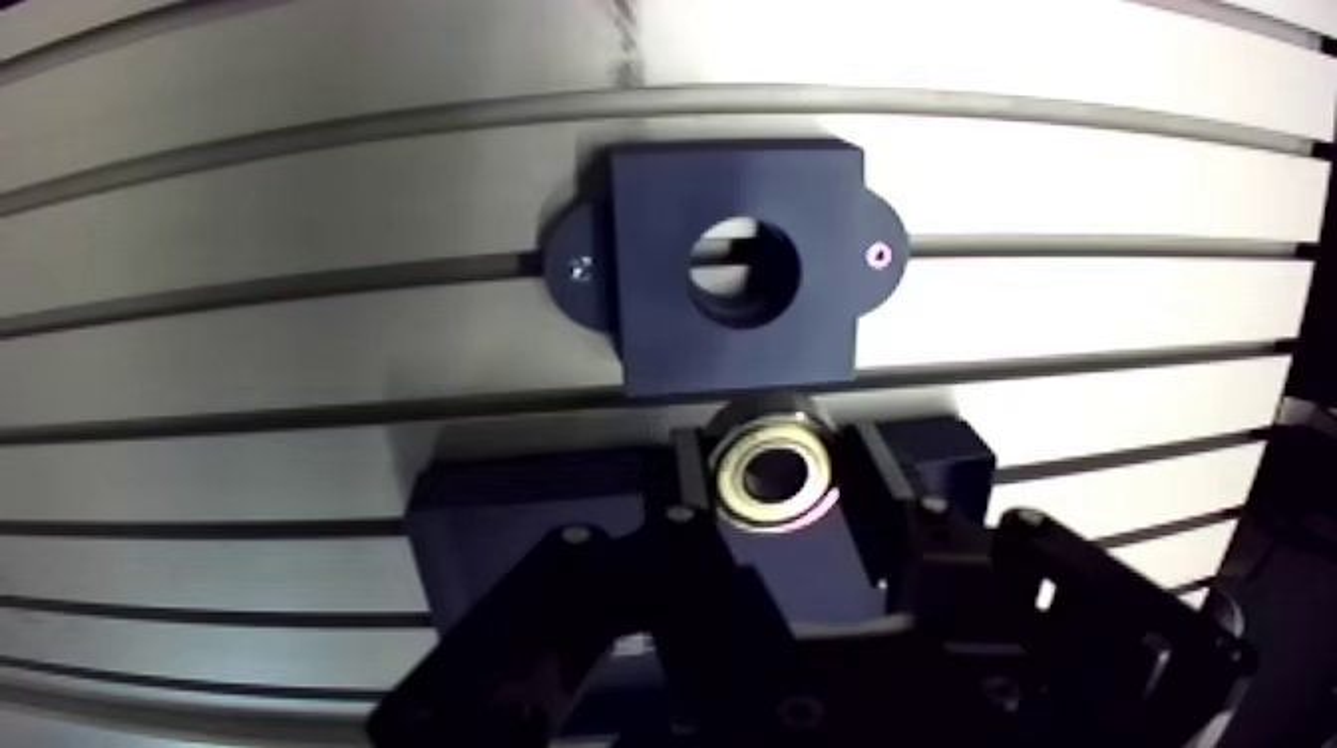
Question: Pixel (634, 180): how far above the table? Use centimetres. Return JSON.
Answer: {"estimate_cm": 2.4}

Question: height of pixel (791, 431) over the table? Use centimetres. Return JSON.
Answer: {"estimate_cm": 8.8}

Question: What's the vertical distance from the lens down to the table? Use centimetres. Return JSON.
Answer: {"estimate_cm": 23.8}

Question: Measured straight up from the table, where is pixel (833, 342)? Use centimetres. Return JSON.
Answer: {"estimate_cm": 2.5}

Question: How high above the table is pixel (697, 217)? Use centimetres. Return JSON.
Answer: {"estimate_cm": 2.4}

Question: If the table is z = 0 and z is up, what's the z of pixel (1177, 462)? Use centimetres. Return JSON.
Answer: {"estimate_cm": 0.0}

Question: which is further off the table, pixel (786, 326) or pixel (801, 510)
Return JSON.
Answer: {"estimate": "pixel (801, 510)"}

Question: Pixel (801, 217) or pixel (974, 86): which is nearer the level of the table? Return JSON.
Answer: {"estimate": "pixel (974, 86)"}

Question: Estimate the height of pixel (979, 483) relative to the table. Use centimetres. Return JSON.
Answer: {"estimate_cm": 2.6}

